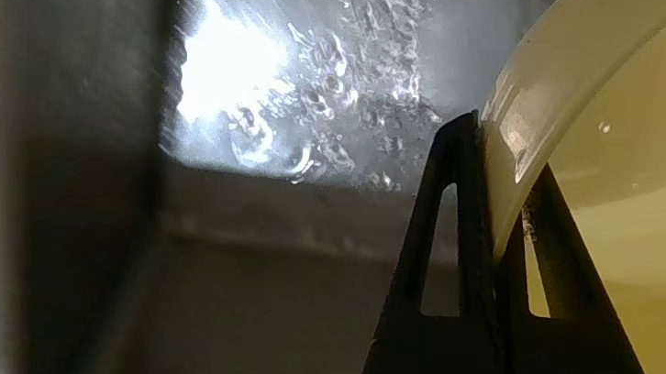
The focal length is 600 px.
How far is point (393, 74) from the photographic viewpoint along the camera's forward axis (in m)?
0.406

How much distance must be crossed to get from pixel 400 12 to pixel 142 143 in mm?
181

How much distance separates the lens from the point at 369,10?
385 mm

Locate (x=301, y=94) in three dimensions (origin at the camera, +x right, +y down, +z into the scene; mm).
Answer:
(-20, -63, 408)

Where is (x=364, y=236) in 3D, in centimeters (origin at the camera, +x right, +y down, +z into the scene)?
(2.6, 3.7, 45.2)

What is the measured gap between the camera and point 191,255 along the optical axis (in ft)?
1.418

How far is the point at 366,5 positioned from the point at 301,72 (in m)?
0.062

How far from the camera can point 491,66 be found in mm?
407

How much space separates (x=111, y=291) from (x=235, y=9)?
0.183 metres

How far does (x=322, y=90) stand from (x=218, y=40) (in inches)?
2.88

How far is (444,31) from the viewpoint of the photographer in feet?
1.293

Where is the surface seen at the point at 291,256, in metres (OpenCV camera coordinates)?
(-0.029, 0.050, 0.449)

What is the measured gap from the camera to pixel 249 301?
411mm

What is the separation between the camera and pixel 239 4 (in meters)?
0.379

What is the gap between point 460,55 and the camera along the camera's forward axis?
402 millimetres

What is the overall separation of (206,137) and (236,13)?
0.087 meters

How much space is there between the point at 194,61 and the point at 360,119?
114 millimetres

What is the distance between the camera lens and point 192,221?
1.445ft
